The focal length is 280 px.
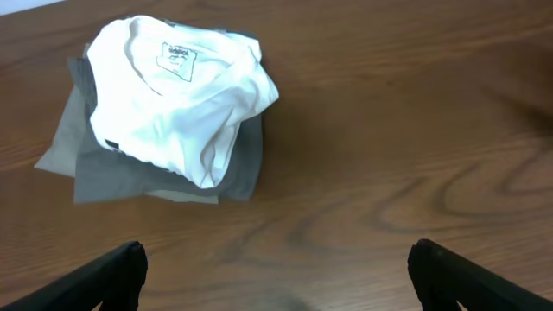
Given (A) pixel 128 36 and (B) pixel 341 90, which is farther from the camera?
(B) pixel 341 90

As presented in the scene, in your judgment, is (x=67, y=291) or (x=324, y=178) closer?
(x=67, y=291)

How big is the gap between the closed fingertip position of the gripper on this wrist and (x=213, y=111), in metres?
0.275

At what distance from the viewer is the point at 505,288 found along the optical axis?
0.200ft

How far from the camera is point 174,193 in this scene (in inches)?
16.11

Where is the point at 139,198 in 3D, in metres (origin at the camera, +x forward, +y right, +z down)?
(0.430, -0.213, 0.066)

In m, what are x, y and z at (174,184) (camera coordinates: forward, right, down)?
(0.363, -0.134, 0.037)

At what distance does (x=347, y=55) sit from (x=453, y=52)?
0.578ft

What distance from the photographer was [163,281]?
0.390m

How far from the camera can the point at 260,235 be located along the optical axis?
400 millimetres

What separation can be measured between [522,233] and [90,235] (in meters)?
0.613

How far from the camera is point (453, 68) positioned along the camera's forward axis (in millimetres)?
460

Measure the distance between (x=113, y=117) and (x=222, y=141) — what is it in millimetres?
143

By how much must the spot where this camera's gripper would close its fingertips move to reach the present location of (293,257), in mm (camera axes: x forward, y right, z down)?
(292, 22, 108)

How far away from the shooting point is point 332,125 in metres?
0.444

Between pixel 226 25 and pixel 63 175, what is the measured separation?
381 millimetres

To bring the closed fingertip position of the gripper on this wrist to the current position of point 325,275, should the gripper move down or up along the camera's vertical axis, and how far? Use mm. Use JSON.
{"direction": "down", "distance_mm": 128}

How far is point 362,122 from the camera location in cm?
44.2

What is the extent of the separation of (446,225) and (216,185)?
1.041 ft

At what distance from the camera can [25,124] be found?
48.6 cm

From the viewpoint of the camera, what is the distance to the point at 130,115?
1.170 feet

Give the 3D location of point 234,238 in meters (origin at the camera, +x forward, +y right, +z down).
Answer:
(0.401, -0.062, 0.119)

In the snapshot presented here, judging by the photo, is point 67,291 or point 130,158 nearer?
point 67,291

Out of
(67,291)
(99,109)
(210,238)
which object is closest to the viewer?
(67,291)

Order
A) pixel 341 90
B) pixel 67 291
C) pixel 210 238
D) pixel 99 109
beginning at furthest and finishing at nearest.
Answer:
1. pixel 341 90
2. pixel 210 238
3. pixel 99 109
4. pixel 67 291

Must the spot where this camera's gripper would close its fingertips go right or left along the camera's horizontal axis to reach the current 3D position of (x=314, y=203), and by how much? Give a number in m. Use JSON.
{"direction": "right", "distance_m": 0.053}

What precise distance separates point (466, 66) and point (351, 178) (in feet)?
0.905
